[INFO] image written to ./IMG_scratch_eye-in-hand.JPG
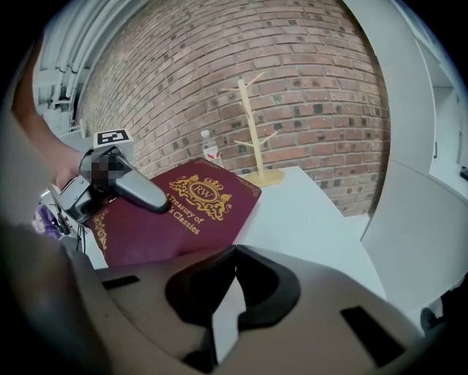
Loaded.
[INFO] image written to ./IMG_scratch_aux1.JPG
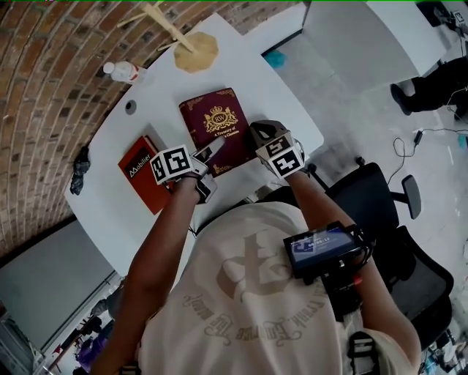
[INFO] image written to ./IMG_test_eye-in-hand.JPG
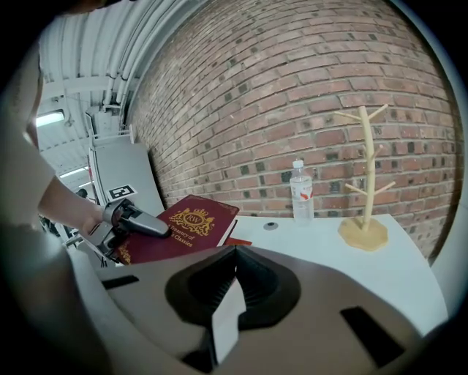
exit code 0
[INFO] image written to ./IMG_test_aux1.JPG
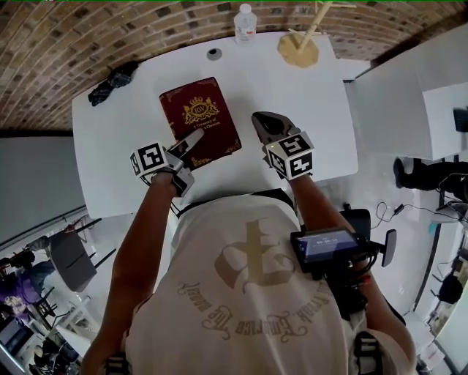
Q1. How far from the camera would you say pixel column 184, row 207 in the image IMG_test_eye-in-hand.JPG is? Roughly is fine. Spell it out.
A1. two hundred forty-four millimetres

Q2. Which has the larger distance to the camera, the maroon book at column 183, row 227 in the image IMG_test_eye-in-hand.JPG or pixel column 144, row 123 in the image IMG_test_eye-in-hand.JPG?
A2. pixel column 144, row 123 in the image IMG_test_eye-in-hand.JPG

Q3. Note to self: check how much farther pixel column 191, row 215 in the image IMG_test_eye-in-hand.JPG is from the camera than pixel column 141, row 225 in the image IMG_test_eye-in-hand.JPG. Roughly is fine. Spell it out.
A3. seventy millimetres

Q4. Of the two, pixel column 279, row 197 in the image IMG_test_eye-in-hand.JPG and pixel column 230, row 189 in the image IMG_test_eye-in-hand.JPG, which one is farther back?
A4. pixel column 230, row 189 in the image IMG_test_eye-in-hand.JPG

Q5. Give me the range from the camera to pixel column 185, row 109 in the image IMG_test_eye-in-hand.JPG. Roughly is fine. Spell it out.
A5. five hundred sixty-nine millimetres

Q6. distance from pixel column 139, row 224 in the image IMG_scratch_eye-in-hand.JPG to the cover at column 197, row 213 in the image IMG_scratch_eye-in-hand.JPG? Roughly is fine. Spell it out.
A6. sixty-eight millimetres

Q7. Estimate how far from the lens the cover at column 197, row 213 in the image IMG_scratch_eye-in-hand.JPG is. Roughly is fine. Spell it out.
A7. one hundred thirty millimetres

